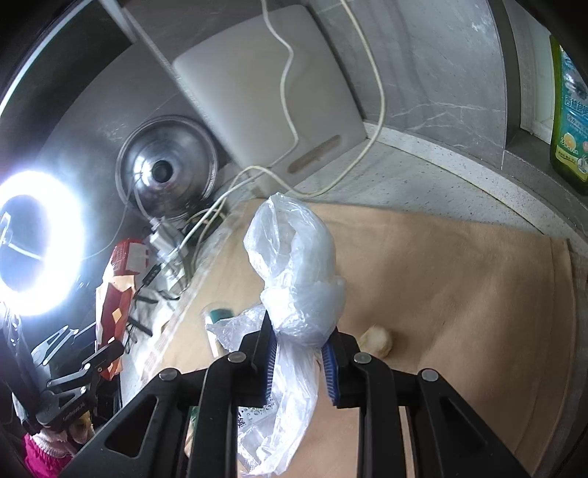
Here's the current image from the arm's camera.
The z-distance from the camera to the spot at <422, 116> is 30cm.
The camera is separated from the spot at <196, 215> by 55cm.
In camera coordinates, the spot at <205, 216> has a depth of 40cm.
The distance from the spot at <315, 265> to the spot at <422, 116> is 38cm.
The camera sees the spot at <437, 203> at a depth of 30cm.
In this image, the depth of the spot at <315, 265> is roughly 10cm.
